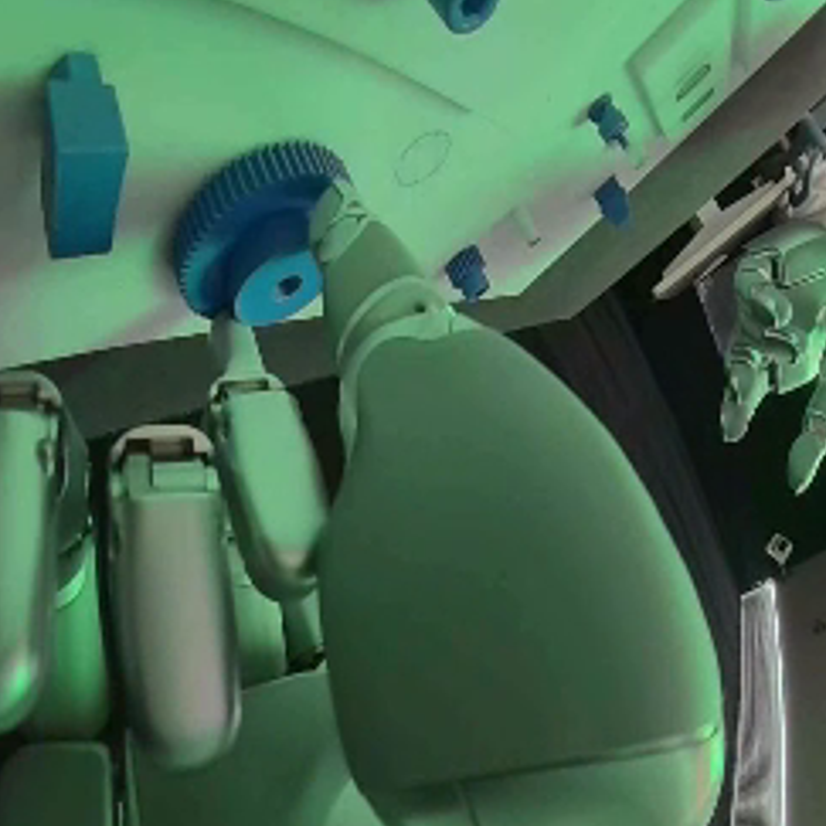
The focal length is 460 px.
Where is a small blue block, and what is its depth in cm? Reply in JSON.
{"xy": [83, 147], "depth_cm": 5.8}
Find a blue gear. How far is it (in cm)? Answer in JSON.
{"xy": [243, 249], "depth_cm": 12.0}
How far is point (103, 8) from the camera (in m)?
0.06
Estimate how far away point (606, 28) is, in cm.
12.4
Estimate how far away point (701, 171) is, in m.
0.37
